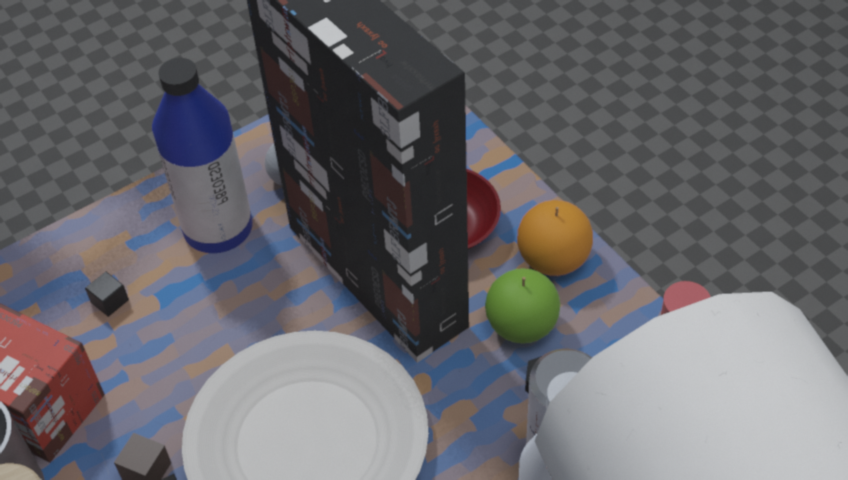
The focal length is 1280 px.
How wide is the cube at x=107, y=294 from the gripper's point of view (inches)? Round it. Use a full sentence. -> The cube at x=107, y=294 measures 1 inch across.
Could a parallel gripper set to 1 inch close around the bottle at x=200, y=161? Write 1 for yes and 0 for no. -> 0
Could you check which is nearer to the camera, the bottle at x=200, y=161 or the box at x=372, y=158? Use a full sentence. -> Of the bottle at x=200, y=161 and the box at x=372, y=158, the lower depth value goes to the box.
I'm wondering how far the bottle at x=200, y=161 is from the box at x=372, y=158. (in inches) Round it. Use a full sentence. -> The Euclidean distance from the box at x=372, y=158 to the bottle at x=200, y=161 measures 8 inches.
